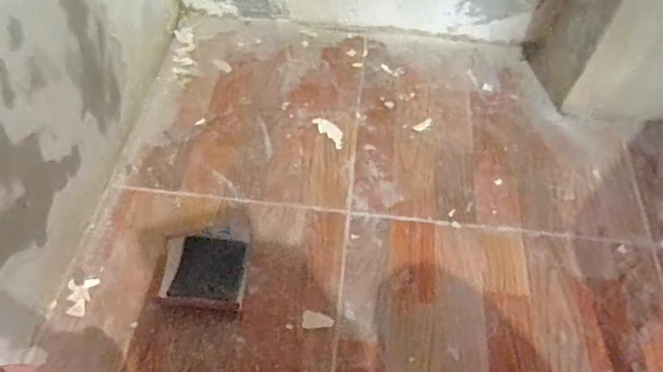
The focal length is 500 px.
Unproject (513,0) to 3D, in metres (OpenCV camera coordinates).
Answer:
(0.283, -0.288, 0.777)

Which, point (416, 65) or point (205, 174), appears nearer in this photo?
point (205, 174)

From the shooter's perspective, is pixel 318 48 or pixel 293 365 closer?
pixel 293 365

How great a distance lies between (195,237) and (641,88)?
2.165 ft

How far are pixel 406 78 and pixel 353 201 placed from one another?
246 millimetres

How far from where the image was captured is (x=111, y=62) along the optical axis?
2.095ft

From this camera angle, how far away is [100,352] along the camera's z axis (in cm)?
54.8

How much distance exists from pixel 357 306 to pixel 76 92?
1.324 ft

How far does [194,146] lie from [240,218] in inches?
5.60

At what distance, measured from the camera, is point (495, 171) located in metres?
0.704

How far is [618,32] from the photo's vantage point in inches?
25.15

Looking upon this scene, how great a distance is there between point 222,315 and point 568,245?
43.9 centimetres

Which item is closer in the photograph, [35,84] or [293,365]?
[35,84]

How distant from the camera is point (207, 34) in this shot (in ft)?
2.785

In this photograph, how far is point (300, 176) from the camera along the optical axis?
2.273ft

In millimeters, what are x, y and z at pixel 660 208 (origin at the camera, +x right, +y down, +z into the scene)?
(447, 31, 682)

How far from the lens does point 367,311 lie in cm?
58.7

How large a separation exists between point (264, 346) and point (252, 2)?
565mm

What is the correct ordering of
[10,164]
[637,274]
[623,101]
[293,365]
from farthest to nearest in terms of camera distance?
[623,101], [637,274], [293,365], [10,164]

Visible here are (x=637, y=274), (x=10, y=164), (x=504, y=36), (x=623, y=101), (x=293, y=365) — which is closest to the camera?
(x=10, y=164)

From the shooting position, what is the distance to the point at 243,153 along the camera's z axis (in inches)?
27.95

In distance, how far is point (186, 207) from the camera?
65.6 cm

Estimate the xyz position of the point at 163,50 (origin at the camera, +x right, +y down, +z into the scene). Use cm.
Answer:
(-27.1, -22.0, 81.0)
